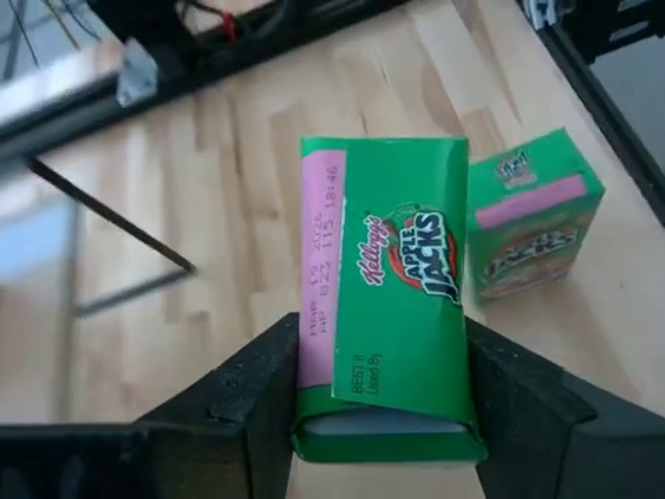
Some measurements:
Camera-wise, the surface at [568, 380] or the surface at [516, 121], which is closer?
the surface at [568, 380]
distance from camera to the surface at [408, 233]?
9.5 cm
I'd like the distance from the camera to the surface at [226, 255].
41.4 cm
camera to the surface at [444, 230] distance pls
9.5 cm
